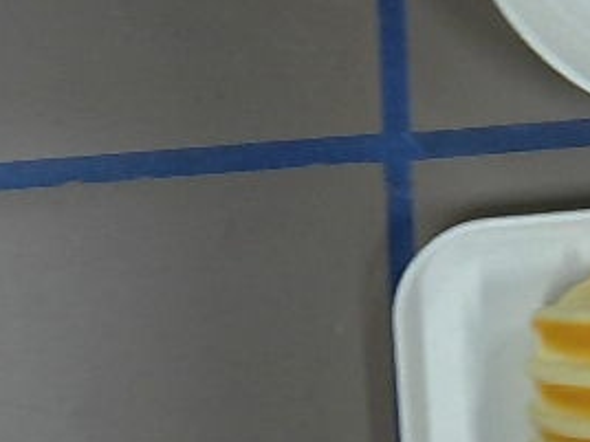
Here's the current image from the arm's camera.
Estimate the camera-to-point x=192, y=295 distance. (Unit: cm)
37.4cm.

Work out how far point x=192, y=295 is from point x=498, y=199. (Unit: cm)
11.6cm.

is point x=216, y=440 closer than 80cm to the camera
Yes.

